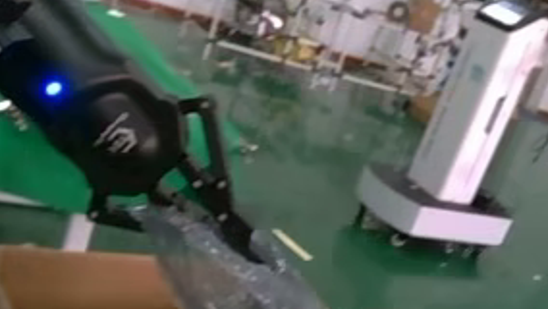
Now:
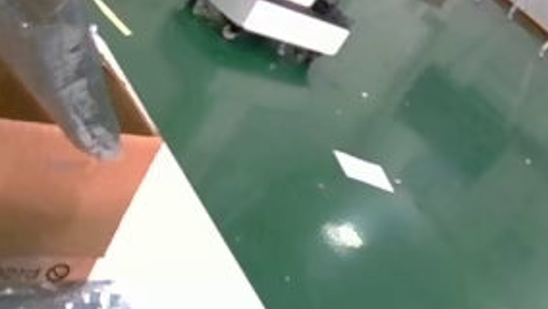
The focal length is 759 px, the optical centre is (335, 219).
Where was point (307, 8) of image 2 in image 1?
[468, 206]
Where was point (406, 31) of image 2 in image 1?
out of view
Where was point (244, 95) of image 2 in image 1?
[420, 297]
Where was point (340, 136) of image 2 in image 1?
out of view
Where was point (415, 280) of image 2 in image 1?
out of view
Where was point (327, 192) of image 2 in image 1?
out of view
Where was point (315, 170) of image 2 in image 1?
out of view
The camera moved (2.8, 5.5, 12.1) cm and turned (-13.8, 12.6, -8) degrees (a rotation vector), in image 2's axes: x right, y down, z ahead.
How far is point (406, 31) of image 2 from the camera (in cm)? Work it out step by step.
Same point in image 1: out of view, so can't triangulate
Estimated depth ≈ 549.3 cm
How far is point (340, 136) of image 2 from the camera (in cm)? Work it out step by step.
Same point in image 1: out of view, so can't triangulate
Estimated depth ≈ 327.0 cm
